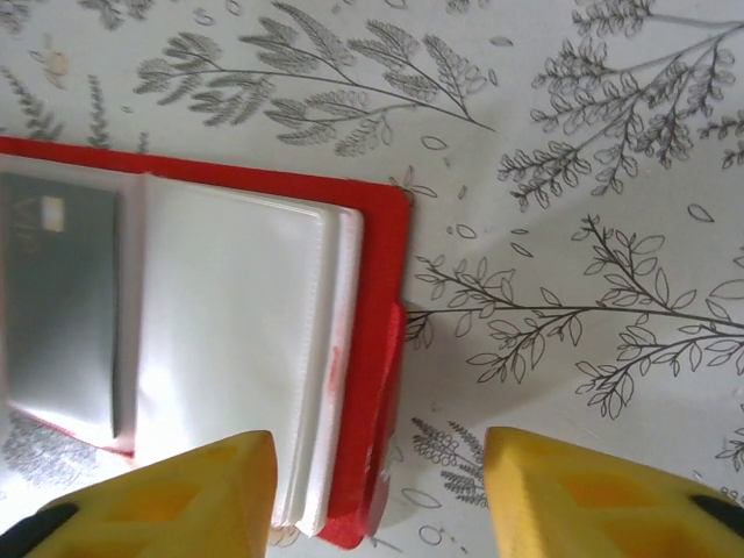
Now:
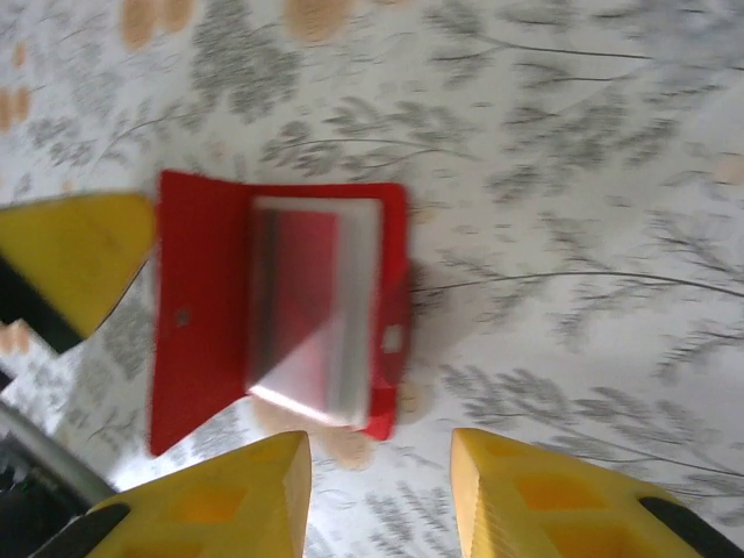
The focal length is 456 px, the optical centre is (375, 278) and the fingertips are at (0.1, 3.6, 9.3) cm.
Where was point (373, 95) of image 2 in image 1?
[324, 5]
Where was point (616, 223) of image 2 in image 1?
[691, 244]
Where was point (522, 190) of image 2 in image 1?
[555, 181]
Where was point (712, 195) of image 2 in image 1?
out of view
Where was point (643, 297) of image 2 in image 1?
[715, 350]
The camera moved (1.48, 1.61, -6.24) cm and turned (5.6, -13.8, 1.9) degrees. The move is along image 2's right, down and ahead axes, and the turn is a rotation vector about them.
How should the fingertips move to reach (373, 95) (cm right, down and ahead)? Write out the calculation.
Same point in image 1: (324, 5)
Lens distortion: small
Corrected for the turn = (324, 5) rotated by (-5.6, 13.8, -1.9) degrees = (426, 62)
Disparity in x = 426 - 373 = 53 px
Pixels from centre = 426 - 375 = 51 px
Depth = (focal length * move right - pixels from centre * move ahead) / disparity = (456 * 1.48 - 51 * (-6.24)) / 53 = (674.88 - (-318.24)) / 53 = 993.12 / 53 = 18.7 cm
Right of the camera = (x - centre x) * depth / focal length = (373 - 375) * 18.7 / 456 = -0.1 cm
Down from the camera = (y - centre y) * depth / focal length = (95 - 278) * 18.7 / 456 = -7.5 cm
From the fingertips = (right, down, depth) - fingertips = (-0.1, -7.5, 18.7) - (0.1, 3.6, 9.3) = (-0.2, -11.1, 9.4) cm
Would closing now pinch that exact spot? no
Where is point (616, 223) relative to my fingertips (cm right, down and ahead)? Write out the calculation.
Same point in image 1: (691, 244)
Lens distortion: small
Corrected for the turn = (691, 244) rotated by (-5.6, 13.8, -1.9) degrees = (888, 271)
Disparity in x = 888 - 616 = 272 px
Pixels from centre = 888 - 375 = 513 px
Depth = (focal length * move right - pixels from centre * move ahead) / disparity = (456 * 1.48 - 513 * (-6.24)) / 272 = (674.88 - (-3201.12)) / 272 = 3876 / 272 = 14.2 cm
Right of the camera = (x - centre x) * depth / focal length = (616 - 375) * 14.2 / 456 = 7.5 cm
Down from the camera = (y - centre y) * depth / focal length = (223 - 278) * 14.2 / 456 = -1.7 cm
From the fingertips = (right, down, depth) - fingertips = (7.5, -1.7, 14.2) - (0.1, 3.6, 9.3) = (7.4, -5.3, 4.9) cm
Would closing now pinch that exact spot? no
